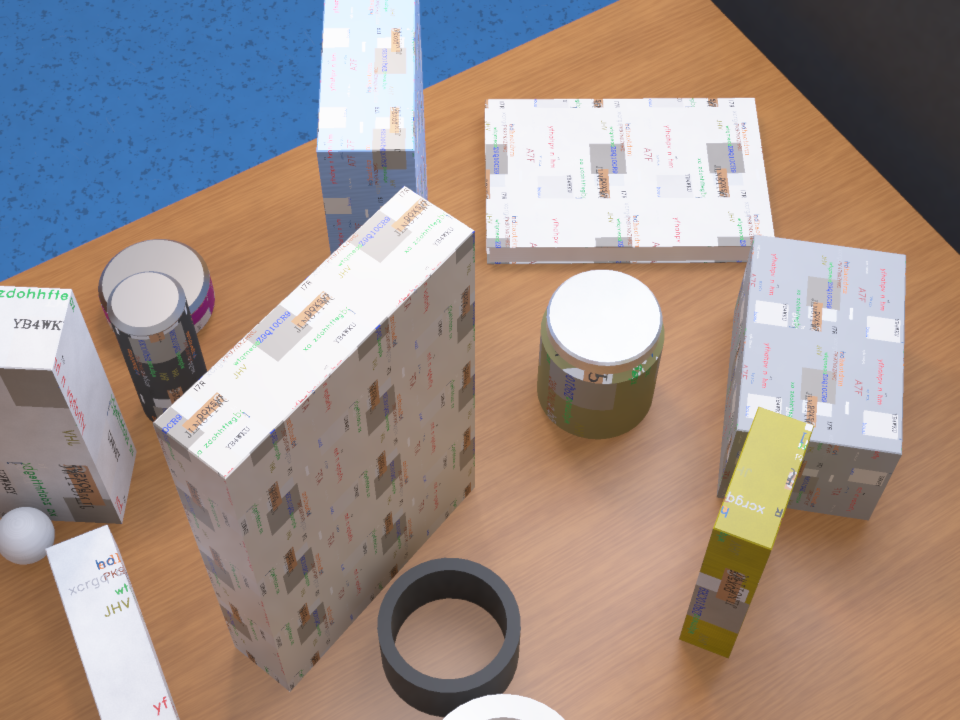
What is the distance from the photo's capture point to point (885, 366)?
1016 millimetres

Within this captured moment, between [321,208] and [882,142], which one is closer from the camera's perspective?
[321,208]

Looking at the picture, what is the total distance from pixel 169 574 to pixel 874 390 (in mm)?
503

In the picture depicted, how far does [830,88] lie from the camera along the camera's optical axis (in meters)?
1.328

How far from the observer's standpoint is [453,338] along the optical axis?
88.1 centimetres

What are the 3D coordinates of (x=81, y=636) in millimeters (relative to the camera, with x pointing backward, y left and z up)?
(-974, 262, -181)

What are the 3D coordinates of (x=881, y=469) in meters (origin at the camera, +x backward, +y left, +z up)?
(-1.001, -0.271, -0.074)

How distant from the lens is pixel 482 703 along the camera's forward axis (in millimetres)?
942

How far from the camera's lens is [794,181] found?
1230 millimetres

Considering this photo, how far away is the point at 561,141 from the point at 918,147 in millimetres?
305

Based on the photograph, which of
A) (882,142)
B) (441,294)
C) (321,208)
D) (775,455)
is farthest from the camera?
(882,142)

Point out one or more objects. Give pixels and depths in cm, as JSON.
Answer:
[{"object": "can", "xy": [156, 338], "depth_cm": 99.7}]

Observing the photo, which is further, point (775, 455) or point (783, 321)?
point (783, 321)

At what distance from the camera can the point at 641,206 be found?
1.187m

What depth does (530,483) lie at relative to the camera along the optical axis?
1079 mm

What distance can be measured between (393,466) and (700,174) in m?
0.429

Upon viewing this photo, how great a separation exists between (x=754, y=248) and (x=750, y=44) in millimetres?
317

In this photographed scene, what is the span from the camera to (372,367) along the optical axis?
80.7cm
